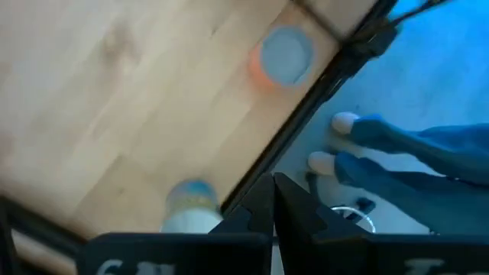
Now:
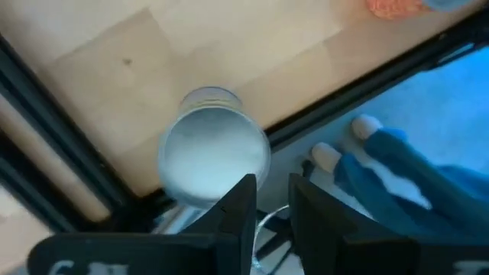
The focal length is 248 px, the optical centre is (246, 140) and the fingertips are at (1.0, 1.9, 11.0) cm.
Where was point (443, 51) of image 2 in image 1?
[327, 87]
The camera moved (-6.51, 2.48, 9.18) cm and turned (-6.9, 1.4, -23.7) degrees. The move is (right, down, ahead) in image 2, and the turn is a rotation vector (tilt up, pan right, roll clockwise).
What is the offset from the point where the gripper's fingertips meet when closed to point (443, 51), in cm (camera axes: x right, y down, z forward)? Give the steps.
In image 1: (327, 87)
Lens distortion: small
Without the rotation = (327, 87) rotated by (6.9, -1.4, 23.7) degrees = (343, 93)
Parallax in x = 343 - 443 = -100 px
Pixels from centre = 343 - 246 = 97 px
Depth = (focal length × move right - pixels from centre × move ahead) / parallax = (248 × (-6.51) - 97 × 9.18) / (-100) = (-1614.48 - 890.46) / (-100) = -2504.94 / (-100) = 25.0 cm
Right of the camera ≈ 20.1 cm
Down from the camera ≈ -9.1 cm
From the fingertips = (right, down, depth) - fingertips = (20.1, -9.1, 25.0) - (1.0, 1.9, 11.0) = (19.1, -11.0, 14.0) cm
Between the fingers? no
